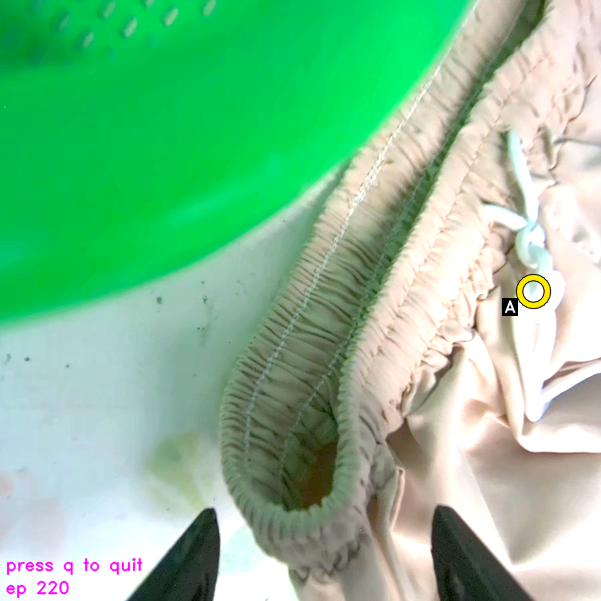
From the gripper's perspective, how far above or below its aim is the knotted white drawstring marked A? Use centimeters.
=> up 4
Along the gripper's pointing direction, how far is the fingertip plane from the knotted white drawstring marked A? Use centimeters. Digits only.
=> 6
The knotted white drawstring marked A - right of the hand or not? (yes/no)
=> Yes
